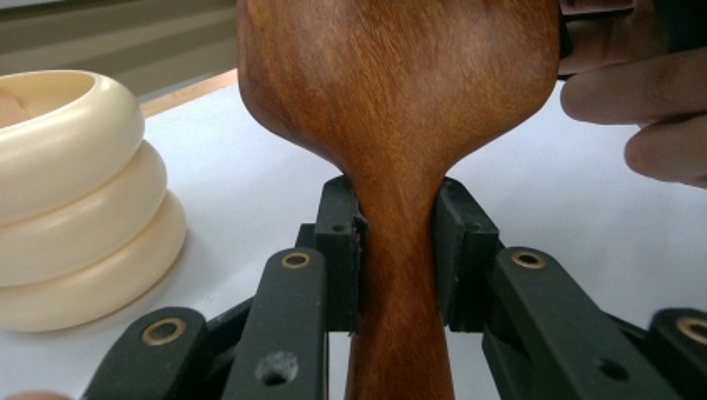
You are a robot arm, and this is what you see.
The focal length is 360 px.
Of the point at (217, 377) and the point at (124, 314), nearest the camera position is the point at (217, 377).
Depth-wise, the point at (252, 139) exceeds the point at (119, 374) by 280 mm.
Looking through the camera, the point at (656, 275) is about 187 mm away.
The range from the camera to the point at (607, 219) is 223 mm.
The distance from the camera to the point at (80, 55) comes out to 1202 mm.
